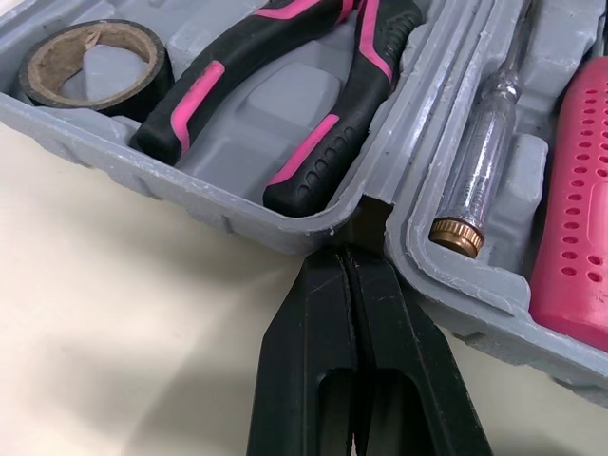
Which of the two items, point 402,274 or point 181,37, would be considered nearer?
point 402,274

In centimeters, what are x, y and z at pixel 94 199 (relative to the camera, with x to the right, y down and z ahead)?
(-6.3, -0.9, 11.2)

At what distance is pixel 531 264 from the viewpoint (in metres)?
0.099

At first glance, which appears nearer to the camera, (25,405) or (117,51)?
(25,405)

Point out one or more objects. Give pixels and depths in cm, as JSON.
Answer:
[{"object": "tape roll", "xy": [91, 61], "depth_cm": 11.3}]

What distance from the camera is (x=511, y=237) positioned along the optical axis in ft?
0.329

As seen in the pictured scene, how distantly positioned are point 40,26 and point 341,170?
10.8 cm

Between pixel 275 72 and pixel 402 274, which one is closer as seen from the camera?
pixel 402 274

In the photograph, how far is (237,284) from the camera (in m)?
0.103

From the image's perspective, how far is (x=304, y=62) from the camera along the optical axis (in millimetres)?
125

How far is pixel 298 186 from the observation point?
87mm

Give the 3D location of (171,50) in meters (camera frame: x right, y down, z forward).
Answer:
(-0.041, -0.055, 0.115)

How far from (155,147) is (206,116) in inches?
0.72

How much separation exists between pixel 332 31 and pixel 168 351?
11.8cm

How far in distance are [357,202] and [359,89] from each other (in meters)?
0.039

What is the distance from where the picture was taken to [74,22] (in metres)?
0.126

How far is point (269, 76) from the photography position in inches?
4.75

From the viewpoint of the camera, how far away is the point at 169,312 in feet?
0.329
